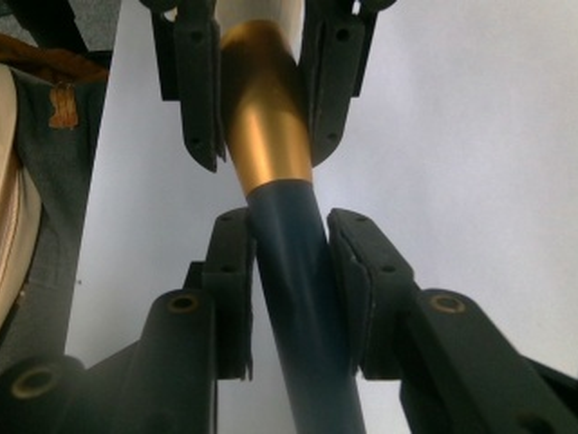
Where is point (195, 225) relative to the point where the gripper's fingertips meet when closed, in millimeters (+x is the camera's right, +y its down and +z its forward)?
(-43, -4, 70)

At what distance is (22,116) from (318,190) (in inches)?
9.26

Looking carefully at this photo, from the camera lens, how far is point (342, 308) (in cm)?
8.2

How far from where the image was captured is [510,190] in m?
0.183

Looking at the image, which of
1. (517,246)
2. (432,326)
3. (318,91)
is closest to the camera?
(432,326)

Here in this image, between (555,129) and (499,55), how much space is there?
45 millimetres

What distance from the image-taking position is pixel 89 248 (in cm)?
17.9

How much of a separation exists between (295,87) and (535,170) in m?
0.143

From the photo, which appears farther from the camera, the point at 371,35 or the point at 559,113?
the point at 559,113

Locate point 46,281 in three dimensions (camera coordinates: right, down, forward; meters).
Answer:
(-0.154, 0.041, 0.234)

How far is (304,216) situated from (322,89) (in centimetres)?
3.6

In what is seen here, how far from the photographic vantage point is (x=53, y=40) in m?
0.419

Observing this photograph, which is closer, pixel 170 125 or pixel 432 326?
pixel 432 326

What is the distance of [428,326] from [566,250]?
147mm

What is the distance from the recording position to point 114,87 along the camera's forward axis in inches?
7.91

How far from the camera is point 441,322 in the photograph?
0.213 feet

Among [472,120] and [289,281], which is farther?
[472,120]

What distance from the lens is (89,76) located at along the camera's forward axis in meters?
0.381

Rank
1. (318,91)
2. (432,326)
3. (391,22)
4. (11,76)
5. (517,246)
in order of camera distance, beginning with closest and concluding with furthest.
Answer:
(432,326) → (318,91) → (517,246) → (391,22) → (11,76)

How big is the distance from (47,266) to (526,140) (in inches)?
10.85

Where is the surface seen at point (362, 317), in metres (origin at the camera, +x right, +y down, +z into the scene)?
(0.014, 0.019, 0.075)

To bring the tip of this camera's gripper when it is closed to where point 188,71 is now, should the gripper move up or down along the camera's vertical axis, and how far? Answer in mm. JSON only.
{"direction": "up", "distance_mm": 40}

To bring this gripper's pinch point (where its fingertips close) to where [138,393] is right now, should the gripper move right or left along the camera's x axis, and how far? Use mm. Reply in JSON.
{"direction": "left", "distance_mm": 18}

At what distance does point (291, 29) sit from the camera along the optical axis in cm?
10.2

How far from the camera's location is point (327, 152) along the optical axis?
0.370 feet

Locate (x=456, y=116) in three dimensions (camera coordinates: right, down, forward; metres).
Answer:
(0.079, -0.048, 0.193)

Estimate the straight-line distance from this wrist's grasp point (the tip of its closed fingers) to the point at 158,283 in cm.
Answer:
8.9
